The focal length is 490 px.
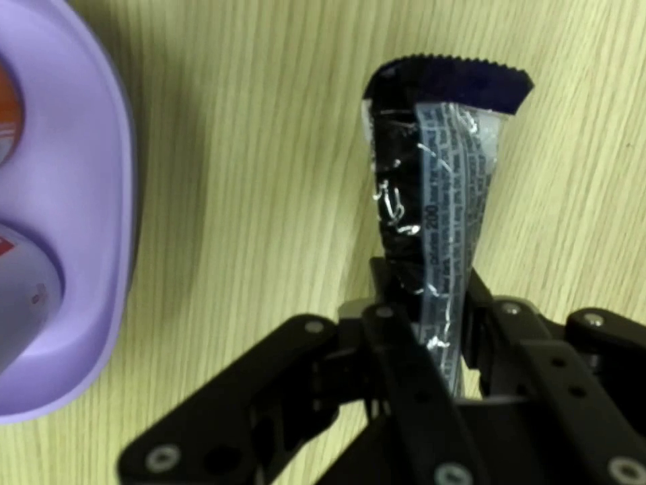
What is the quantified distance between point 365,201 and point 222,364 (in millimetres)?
106

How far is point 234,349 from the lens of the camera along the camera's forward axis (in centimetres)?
23.8

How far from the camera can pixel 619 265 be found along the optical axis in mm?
222

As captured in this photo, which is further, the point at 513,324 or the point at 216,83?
the point at 216,83

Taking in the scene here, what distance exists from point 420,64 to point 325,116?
0.235 feet

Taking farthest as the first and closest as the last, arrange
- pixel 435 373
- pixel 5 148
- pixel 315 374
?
1. pixel 5 148
2. pixel 315 374
3. pixel 435 373

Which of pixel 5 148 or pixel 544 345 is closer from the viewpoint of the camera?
pixel 544 345

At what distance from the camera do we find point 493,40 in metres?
0.193

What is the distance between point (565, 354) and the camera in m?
0.102

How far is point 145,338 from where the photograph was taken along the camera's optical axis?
9.27 inches

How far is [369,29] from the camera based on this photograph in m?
0.192

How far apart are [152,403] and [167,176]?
0.383 feet

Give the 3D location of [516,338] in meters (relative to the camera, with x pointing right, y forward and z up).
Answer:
(0.045, 0.115, -0.023)

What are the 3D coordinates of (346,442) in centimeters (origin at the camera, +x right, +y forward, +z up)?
(1.2, 25.6, -10.4)

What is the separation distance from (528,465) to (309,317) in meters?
0.059

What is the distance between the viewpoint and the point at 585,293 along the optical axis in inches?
8.95

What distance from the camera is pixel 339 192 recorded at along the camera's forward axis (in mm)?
213

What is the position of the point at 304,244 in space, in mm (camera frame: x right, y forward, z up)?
(-8, 221, -1)

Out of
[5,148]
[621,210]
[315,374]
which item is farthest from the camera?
[621,210]

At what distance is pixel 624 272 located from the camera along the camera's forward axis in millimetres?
223

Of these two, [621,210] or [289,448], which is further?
[621,210]

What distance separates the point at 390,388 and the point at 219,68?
0.152 metres

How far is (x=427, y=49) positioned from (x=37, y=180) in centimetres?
16.9
